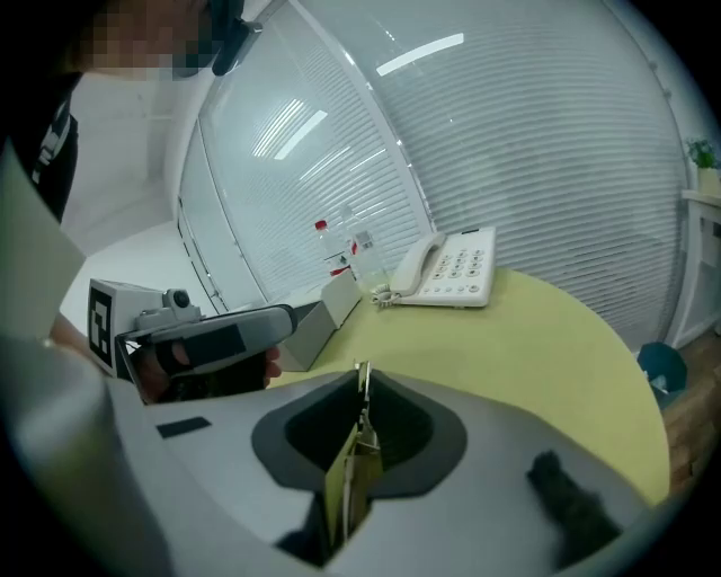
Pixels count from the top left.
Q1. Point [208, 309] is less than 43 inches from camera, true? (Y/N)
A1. N

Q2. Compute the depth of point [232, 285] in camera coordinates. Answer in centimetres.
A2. Close to 136.4 centimetres.

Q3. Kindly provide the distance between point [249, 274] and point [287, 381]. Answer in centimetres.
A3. The distance is about 108.1 centimetres.

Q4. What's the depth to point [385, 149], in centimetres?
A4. It's roughly 42.0 centimetres from the lens.

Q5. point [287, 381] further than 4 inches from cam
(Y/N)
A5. Y

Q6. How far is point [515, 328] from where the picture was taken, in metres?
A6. I'd estimate 0.146 metres.

